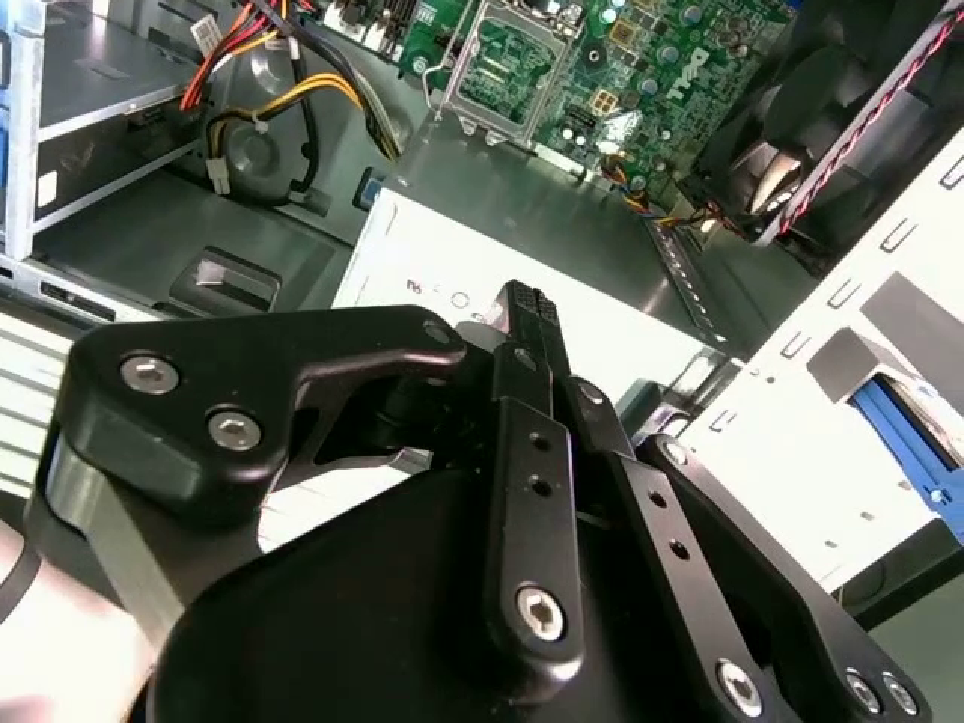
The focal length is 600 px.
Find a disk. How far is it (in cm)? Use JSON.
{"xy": [904, 434], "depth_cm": 32.6}
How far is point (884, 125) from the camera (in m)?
0.17
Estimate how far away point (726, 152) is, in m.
0.26
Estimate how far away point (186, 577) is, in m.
0.06
